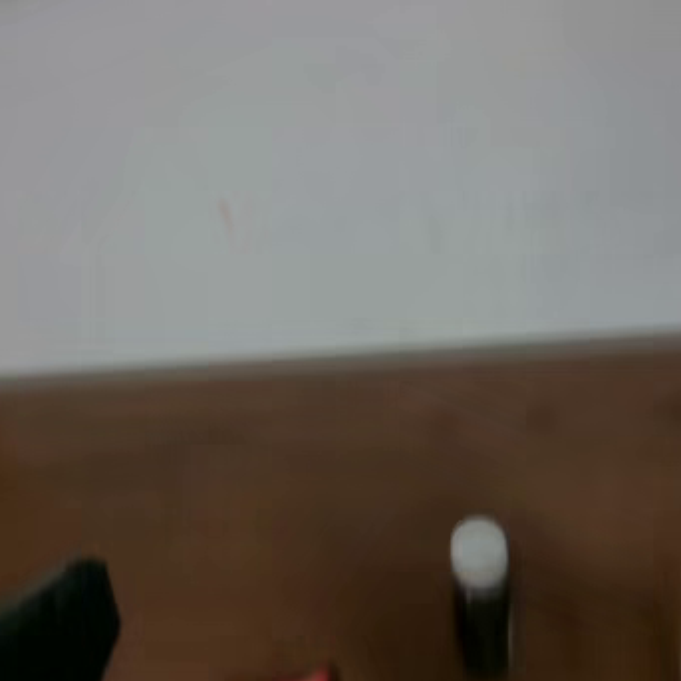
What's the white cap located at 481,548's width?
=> Approx. 29 millimeters
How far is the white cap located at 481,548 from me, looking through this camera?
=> Approx. 341 millimeters
